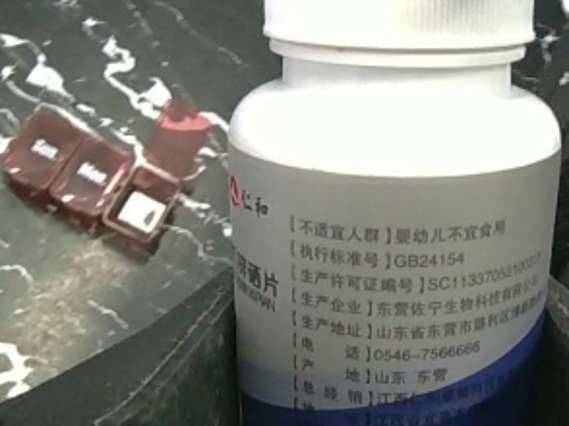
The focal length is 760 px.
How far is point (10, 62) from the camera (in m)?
0.42
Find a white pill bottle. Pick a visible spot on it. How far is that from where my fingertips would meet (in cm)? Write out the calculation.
Where the fingertips would meet: at (388, 288), depth ≈ 14.9 cm
White pill bottle: at (393, 188), depth ≈ 9.4 cm
Forward = object depth − fingertip depth = 9.4 − 14.9 = -5.5 cm
Right of the fingertips ≈ 0.1 cm
Down from the fingertips ≈ -1.9 cm
Straight-line distance = √(forward² + right² + down²) = √((-5.5)² + 0.1² + (-1.9)²) = 5.8 cm
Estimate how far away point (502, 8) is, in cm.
10.1
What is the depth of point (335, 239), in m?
0.10
